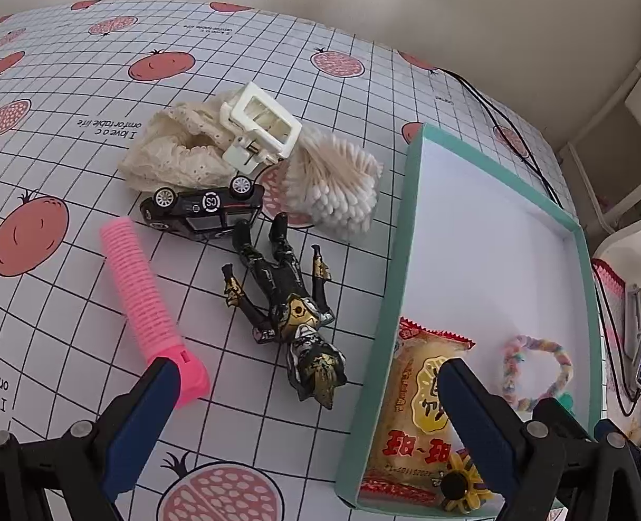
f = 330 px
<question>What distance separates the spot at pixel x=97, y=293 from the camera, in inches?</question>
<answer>6.2 in.</answer>
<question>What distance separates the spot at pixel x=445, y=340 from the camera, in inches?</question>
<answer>6.8 in.</answer>
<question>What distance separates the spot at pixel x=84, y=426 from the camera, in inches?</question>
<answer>2.3 in.</answer>
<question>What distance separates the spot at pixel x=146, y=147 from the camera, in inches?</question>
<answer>7.0 in.</answer>
